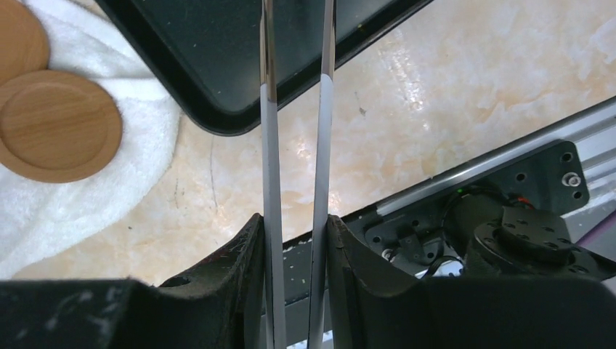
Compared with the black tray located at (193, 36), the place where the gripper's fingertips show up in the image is lower.
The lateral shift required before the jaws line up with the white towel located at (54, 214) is 22.2 cm to the left.
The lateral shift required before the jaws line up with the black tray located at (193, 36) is 9.1 cm to the left.
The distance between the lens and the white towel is 27.6 cm.
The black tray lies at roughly 25.8 cm from the camera.
